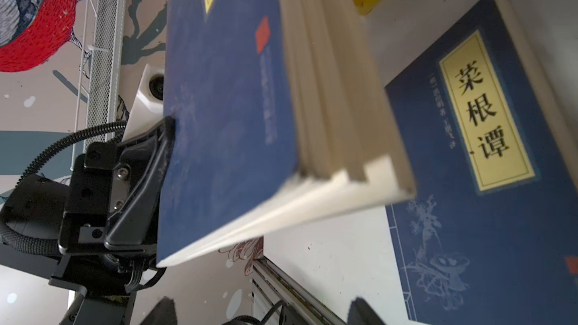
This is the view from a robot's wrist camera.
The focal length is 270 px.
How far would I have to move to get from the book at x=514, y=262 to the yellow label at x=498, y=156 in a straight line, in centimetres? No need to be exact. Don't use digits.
Five centimetres
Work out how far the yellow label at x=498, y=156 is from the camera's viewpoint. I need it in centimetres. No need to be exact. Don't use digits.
Sixteen centimetres
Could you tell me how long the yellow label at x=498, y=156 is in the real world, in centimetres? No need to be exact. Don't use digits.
Nine centimetres
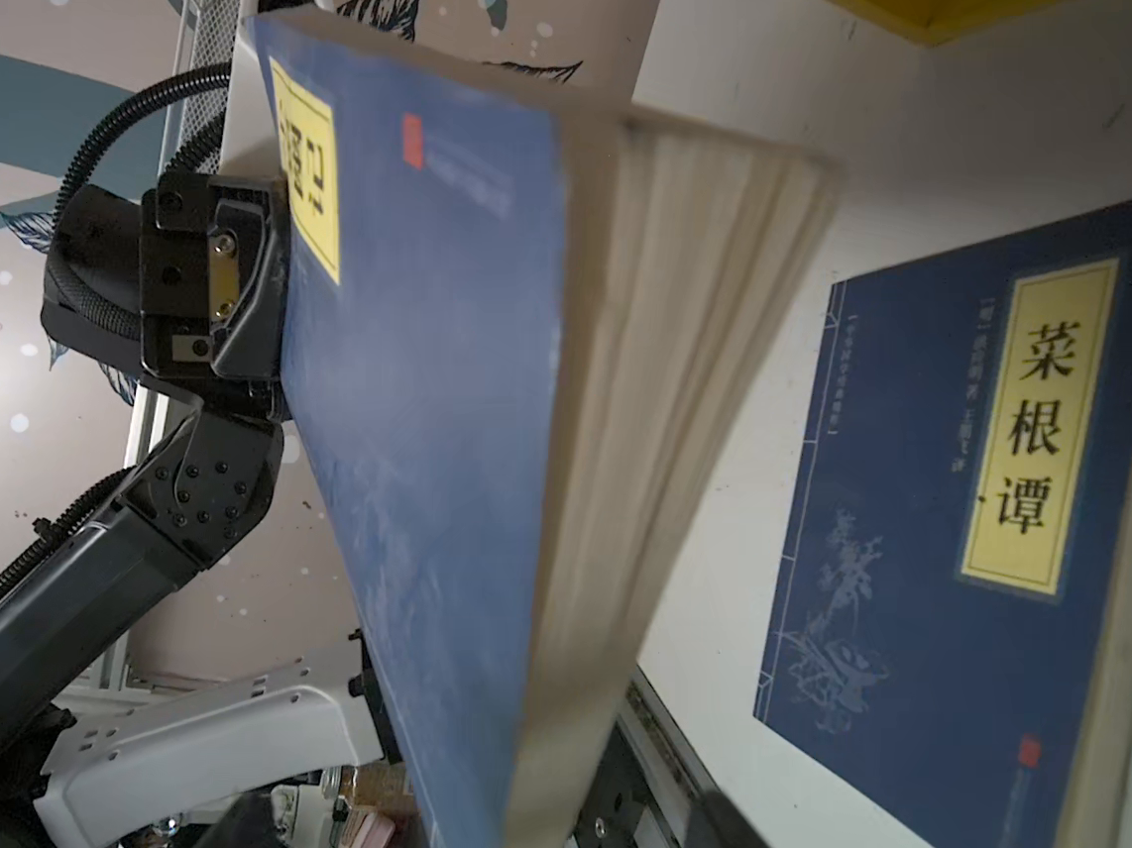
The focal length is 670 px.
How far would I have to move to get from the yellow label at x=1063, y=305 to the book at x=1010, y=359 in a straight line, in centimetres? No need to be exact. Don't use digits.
Two centimetres
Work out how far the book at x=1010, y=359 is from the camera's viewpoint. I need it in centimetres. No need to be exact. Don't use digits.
Twenty-one centimetres
